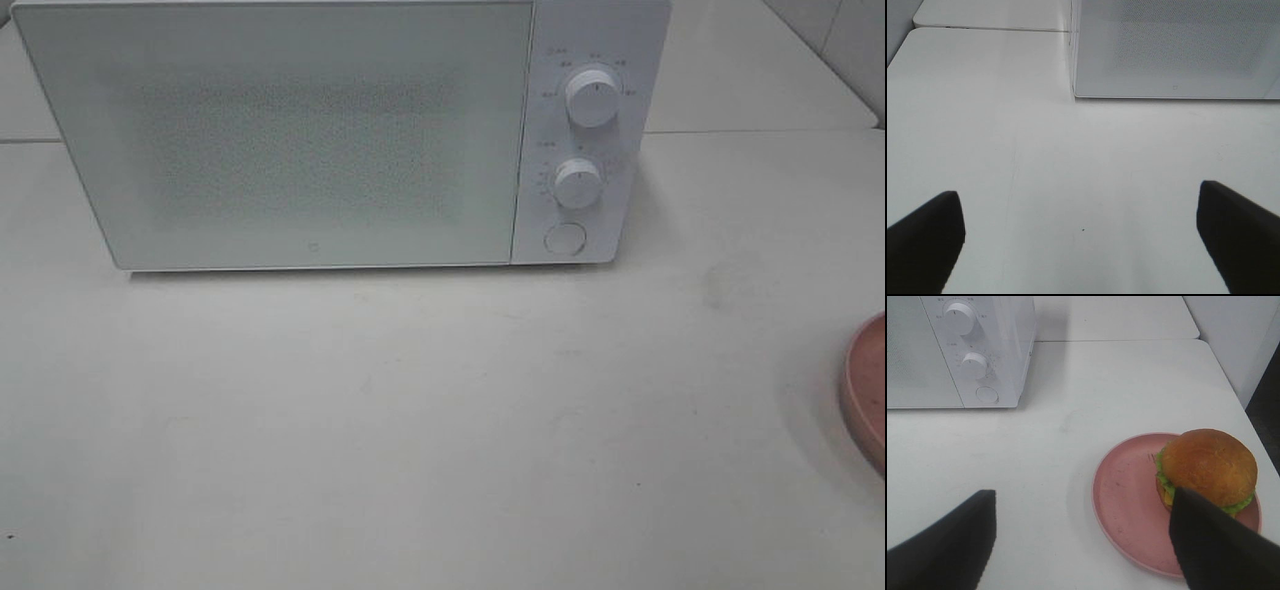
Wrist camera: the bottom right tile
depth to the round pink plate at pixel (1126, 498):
416 mm.
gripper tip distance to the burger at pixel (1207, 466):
247 mm.
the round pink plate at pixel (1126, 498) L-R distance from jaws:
Right 64 mm.
